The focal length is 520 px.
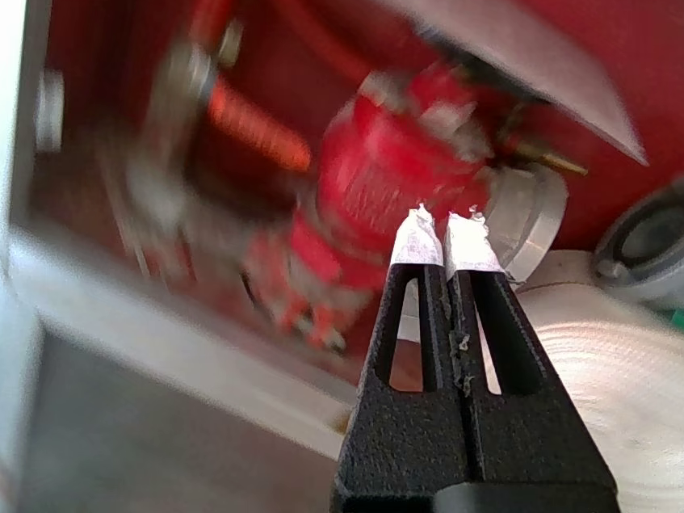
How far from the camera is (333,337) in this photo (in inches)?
15.98

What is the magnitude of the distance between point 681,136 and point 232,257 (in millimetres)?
356

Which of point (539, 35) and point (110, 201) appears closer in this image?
point (539, 35)

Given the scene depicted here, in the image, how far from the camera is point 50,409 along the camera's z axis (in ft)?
1.662

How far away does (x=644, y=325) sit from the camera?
13.40 inches

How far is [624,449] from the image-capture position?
40.6 centimetres

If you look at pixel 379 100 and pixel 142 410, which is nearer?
pixel 379 100

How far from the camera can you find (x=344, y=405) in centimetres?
39.7

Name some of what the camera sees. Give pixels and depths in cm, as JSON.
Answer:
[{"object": "red valve", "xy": [395, 170], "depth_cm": 30.8}, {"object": "inspection card", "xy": [522, 65], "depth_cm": 23.5}]

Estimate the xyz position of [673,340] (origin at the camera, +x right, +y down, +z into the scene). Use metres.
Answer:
(0.229, 0.058, 0.337)

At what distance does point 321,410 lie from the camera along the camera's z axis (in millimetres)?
400

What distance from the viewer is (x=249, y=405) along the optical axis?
0.417 metres

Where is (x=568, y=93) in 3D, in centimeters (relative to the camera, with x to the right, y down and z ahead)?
(11.2, -8.1, 24.7)

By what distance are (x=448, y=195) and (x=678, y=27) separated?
0.197 metres

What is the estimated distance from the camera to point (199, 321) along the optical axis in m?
0.388

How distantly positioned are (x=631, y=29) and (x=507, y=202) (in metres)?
0.152

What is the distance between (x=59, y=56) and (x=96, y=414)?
12.42 inches
